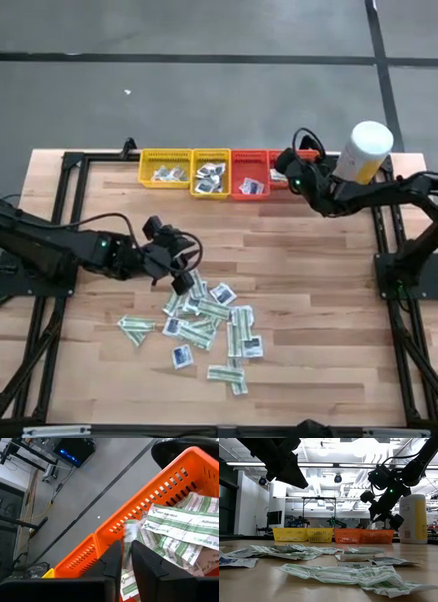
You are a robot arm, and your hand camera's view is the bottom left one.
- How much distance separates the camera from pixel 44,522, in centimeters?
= 299
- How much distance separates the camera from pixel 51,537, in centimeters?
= 255
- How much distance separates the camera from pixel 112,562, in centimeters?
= 7
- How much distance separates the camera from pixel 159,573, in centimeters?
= 6
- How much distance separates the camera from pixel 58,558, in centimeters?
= 214
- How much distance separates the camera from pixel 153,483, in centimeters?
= 16
